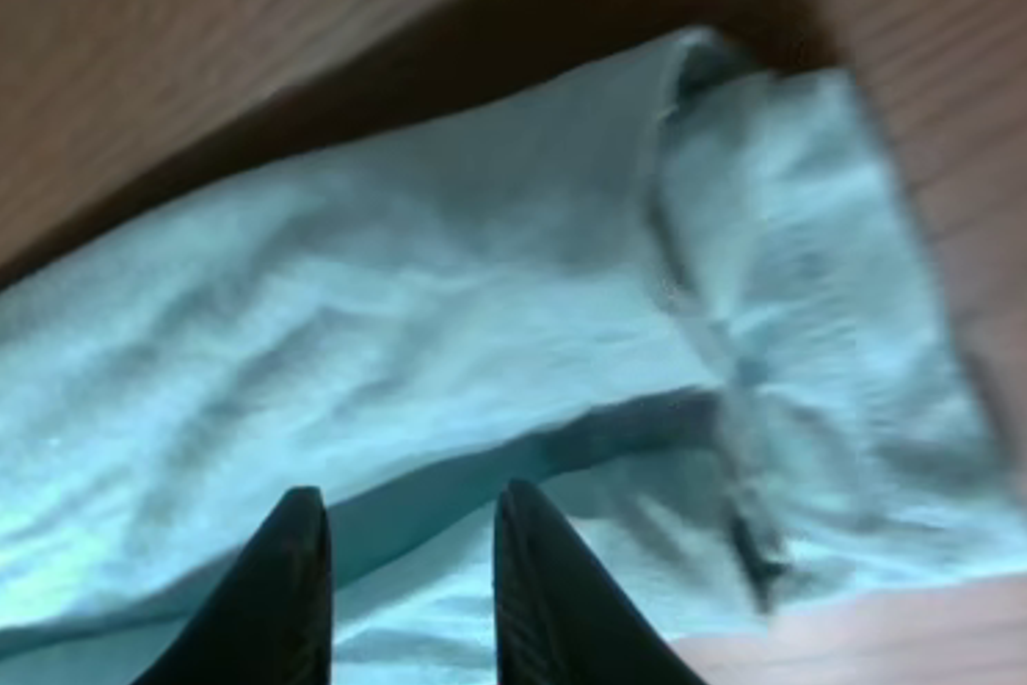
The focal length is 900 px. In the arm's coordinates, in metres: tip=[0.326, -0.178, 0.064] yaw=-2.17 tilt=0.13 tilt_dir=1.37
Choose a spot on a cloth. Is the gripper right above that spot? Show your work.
Cloth: at (583, 288)
Where the gripper would land: (451, 269)
Error right in the picture ≈ 0.022 m
Error up in the picture ≈ 0.000 m
Picture right, in the arm's axes = (cos(yaw), sin(yaw)) = (cos(-2.17), sin(-2.17)) = (-0.564, -0.826)
Picture up, in the arm's axes = (-sin(yaw), cos(yaw)) = (0.826, -0.564)
Move = error right × picture right + error up × picture up = 0.022 × (-0.564, -0.826) + 0.000 × (0.826, -0.564) = (-0.012, -0.018) m
New position = tip + move = (0.326, -0.178) + (-0.012, -0.018) = (0.314, -0.196) m
Distance to move = √((-0.012)² + (-0.018)²) = 0.022 m
Lined up (within 0.02 m)? 0.022 ≥ 0.02, so no
